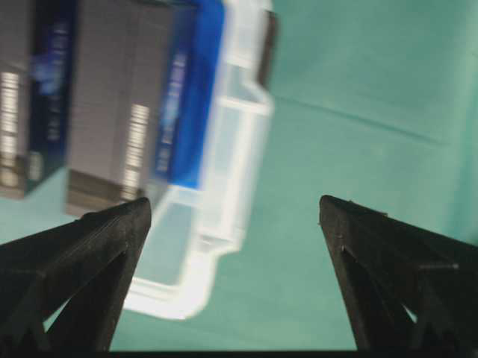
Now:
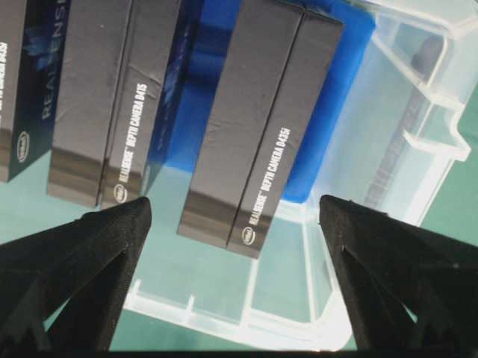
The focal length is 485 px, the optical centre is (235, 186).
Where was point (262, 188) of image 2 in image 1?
[128, 163]
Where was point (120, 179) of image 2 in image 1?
[5, 163]
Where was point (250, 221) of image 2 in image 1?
[122, 195]
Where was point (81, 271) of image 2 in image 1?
on the gripper
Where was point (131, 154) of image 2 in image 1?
[13, 139]
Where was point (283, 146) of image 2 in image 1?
[144, 123]
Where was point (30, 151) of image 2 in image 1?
out of view
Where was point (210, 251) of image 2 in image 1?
hidden
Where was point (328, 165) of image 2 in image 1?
hidden
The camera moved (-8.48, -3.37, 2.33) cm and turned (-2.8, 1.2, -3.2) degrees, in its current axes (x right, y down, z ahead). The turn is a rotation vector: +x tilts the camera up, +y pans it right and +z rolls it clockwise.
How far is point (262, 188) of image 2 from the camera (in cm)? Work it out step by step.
Match in image 1: (128, 163)
Lens distortion: small
Corrected for the turn = (128, 163) rotated by (2.8, -1.2, 3.2) degrees = (119, 133)
Shift in x = 119 - 262 = -143 px
Pixels from centre = 119 - 235 = -116 px
Depth = (focal length * move right - pixels from centre * move ahead) / shift = (485 * (-8.48) - (-116) * 2.33) / (-143) = (-4112.8 - (-270.28)) / (-143) = -3842.52 / (-143) = 26.9 cm
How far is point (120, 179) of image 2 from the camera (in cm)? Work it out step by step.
Match in image 1: (5, 163)
Lens distortion: small
Corrected for the turn = (5, 163) rotated by (2.8, -1.2, 3.2) degrees = (-6, 126)
Shift in x = -6 - 120 = -126 px
Pixels from centre = -6 - 235 = -241 px
Depth = (focal length * move right - pixels from centre * move ahead) / shift = (485 * (-8.48) - (-241) * 2.33) / (-126) = (-4112.8 - (-561.53)) / (-126) = -3551.27 / (-126) = 28.2 cm
